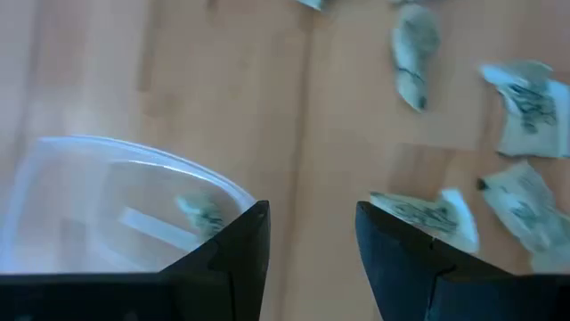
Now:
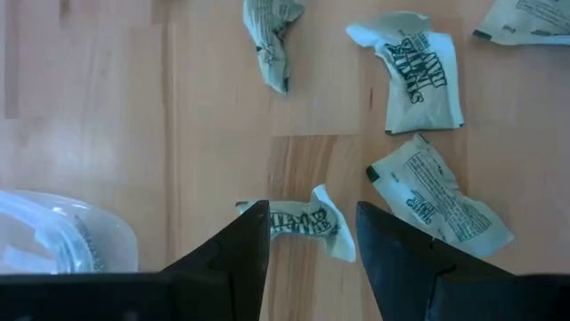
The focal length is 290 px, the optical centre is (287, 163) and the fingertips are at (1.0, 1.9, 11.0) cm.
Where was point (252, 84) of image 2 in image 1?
[385, 98]
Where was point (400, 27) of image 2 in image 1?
[527, 73]
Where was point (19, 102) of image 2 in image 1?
[154, 79]
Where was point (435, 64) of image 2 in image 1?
[550, 107]
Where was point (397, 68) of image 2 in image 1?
[518, 104]
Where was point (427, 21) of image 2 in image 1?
[552, 72]
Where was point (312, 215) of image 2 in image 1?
[434, 211]
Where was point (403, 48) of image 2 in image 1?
[528, 90]
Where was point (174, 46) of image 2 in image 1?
[316, 54]
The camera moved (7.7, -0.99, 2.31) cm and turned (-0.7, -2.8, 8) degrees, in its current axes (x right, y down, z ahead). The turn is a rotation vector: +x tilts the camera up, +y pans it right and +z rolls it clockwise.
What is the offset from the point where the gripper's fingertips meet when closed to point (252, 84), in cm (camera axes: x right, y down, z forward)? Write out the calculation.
Match in image 1: (385, 98)
Lens distortion: small
Without the rotation = (385, 98) rotated by (0.7, 2.8, -8) degrees = (391, 79)
Parallax in x = 391 - 252 = 139 px
Pixels from centre = 391 - 287 = 104 px
Depth = (focal length * move right - pixels from centre * move ahead) / parallax = (290 * 7.7 - 104 * 2.31) / 139 = (2233 - 240.24) / 139 = 1992.76 / 139 = 14.3 cm
Right of the camera = (x - centre x) * depth / focal length = (252 - 287) * 14.3 / 290 = -1.7 cm
Down from the camera = (y - centre y) * depth / focal length = (84 - 163) * 14.3 / 290 = -3.9 cm
From the fingertips = (right, down, depth) - fingertips = (-1.7, -3.9, 14.3) - (1.0, 1.9, 11.0) = (-2.7, -5.8, 3.3) cm
Between the fingers? no
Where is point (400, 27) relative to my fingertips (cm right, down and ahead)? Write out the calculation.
Match in image 1: (527, 73)
Lens distortion: small
Without the rotation = (527, 73) rotated by (0.7, 2.8, -8) degrees = (537, 30)
Parallax in x = 537 - 400 = 137 px
Pixels from centre = 537 - 287 = 250 px
Depth = (focal length * move right - pixels from centre * move ahead) / parallax = (290 * 7.7 - 250 * 2.31) / 137 = (2233 - 577.5) / 137 = 1655.5 / 137 = 12.1 cm
Right of the camera = (x - centre x) * depth / focal length = (400 - 287) * 12.1 / 290 = 4.7 cm
Down from the camera = (y - centre y) * depth / focal length = (27 - 163) * 12.1 / 290 = -5.7 cm
From the fingertips = (right, down, depth) - fingertips = (4.7, -5.7, 12.1) - (1.0, 1.9, 11.0) = (3.7, -7.6, 1.1) cm
Between the fingers? no
